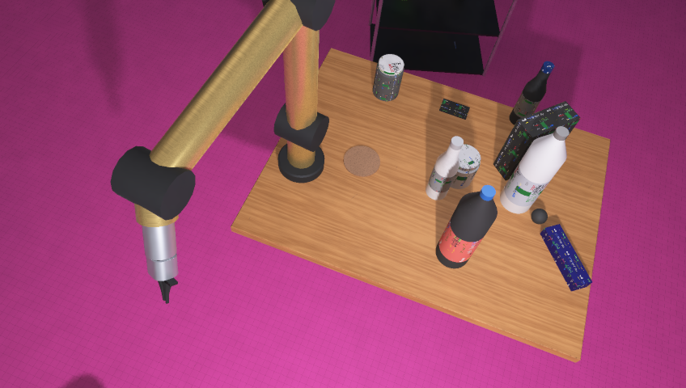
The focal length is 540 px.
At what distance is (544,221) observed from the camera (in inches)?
56.37

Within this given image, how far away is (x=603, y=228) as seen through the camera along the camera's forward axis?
2.242m

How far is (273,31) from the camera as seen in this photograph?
956 mm

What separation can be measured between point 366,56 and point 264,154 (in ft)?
2.520

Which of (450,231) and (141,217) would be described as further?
(450,231)

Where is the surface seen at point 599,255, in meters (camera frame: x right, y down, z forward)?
(1.039, 0.248, 2.175)

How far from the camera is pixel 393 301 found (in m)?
2.009

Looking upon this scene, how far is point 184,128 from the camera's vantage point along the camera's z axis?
3.060 ft

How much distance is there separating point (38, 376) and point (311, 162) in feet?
3.944

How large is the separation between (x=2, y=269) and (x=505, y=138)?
1.821 m

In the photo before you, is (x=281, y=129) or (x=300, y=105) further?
(x=281, y=129)

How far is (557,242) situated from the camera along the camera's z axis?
1.393m

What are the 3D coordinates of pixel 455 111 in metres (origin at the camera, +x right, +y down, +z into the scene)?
(0.346, -0.252, 1.643)

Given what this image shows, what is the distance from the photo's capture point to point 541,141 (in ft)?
4.180

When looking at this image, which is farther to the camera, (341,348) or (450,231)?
(341,348)

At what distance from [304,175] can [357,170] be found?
0.158 m

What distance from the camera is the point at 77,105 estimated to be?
7.773 ft
